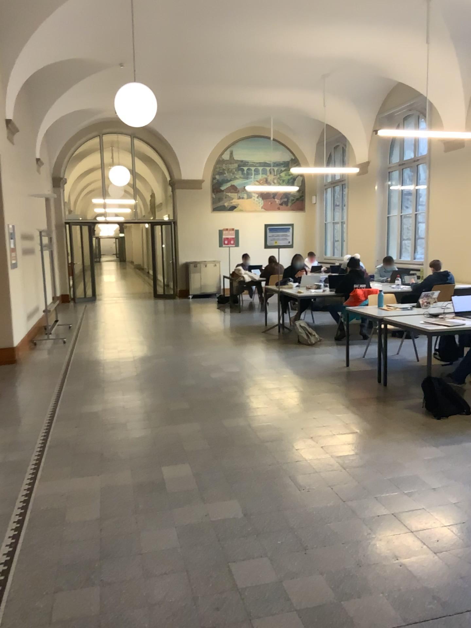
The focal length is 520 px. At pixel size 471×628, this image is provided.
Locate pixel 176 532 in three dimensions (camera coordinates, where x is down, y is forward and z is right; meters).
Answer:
(1.20, 2.78, -0.31)

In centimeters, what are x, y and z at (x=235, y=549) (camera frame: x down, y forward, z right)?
(121, 261, 1)

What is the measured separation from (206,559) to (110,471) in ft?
4.02

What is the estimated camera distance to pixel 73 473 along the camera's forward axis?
3506 millimetres

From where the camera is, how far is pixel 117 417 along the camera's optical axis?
15.0 ft

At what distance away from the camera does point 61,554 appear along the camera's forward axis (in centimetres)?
261

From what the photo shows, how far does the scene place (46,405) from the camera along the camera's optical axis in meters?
4.87

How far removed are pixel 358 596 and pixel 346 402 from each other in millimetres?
2694

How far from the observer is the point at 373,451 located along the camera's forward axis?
3789mm

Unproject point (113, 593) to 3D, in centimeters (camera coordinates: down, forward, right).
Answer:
(126, 231, -54)

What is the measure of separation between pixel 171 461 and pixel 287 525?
1.13m

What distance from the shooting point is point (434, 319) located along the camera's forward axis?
4828 mm

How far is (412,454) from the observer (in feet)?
12.3

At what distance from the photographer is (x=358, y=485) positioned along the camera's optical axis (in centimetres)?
327

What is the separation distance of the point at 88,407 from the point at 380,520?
291 cm

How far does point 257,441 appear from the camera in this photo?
401cm
